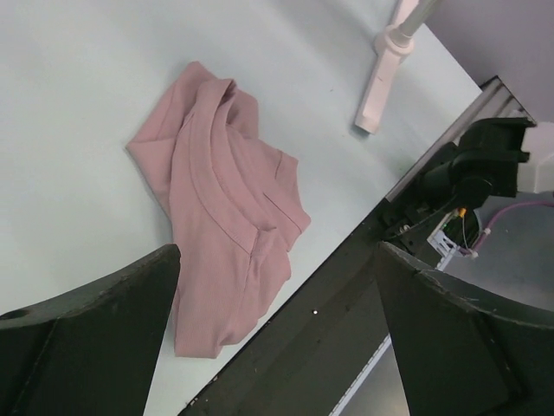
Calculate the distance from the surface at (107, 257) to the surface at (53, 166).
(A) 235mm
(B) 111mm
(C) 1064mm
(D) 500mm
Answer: (B) 111mm
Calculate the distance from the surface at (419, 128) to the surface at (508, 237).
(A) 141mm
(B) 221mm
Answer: (B) 221mm
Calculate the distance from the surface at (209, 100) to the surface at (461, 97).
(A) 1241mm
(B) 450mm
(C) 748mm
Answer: (B) 450mm
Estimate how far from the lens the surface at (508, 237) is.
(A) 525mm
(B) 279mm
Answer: (A) 525mm
